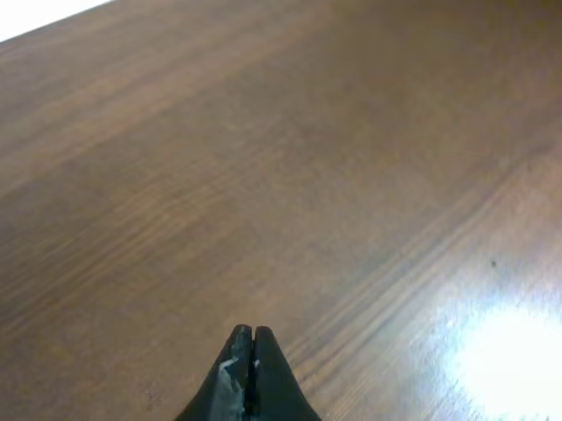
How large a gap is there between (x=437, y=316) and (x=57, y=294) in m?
0.30

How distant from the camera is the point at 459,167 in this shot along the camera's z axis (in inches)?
15.70

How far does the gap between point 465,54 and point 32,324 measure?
1.746 feet

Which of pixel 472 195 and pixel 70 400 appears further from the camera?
pixel 472 195

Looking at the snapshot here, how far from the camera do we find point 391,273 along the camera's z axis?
0.33 metres

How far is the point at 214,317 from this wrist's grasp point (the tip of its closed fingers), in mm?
200

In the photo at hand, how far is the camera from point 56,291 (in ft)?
0.87

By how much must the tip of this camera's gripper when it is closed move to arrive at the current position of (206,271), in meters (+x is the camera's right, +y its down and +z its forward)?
(-0.053, 0.015, 0.202)

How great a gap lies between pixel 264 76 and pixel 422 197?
0.20m

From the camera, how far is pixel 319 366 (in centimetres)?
28.7

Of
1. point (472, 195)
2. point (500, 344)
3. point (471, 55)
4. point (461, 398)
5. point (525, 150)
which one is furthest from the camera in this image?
point (471, 55)

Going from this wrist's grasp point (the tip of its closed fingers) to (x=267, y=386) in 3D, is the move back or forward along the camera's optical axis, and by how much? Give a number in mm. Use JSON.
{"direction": "back", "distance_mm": 30}

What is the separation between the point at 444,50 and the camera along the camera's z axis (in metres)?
0.47

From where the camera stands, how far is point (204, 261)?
0.985ft

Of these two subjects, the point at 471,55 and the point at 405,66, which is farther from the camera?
the point at 471,55

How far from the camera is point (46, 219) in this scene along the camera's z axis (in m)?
0.28

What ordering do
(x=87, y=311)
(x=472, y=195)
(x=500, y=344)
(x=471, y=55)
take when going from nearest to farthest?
1. (x=87, y=311)
2. (x=500, y=344)
3. (x=472, y=195)
4. (x=471, y=55)

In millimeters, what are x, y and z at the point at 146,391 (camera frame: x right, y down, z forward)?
(-92, 124, 254)

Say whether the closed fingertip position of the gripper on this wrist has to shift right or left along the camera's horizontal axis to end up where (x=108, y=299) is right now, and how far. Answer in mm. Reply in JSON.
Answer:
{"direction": "left", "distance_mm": 121}

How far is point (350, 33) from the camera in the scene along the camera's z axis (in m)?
0.45

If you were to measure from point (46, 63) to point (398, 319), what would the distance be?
0.39m

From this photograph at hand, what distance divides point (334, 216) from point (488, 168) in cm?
18.8

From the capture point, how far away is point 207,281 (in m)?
0.29

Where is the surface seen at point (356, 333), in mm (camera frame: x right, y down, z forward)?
(59, 98, 304)

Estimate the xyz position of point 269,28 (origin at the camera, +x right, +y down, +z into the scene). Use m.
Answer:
(-0.013, -0.203, 0.423)

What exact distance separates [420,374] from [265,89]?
0.29 meters

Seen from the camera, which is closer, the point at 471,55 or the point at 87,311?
the point at 87,311
